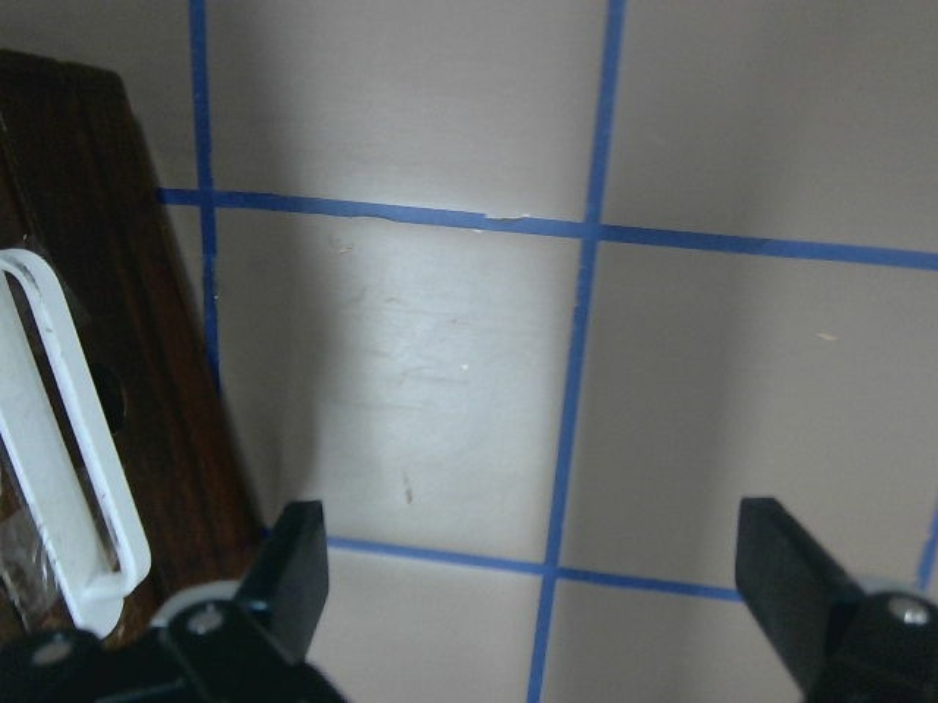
Query: The handle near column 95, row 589 within 13 centimeters of the fingers' ends? Reply YES or NO.
Result: NO
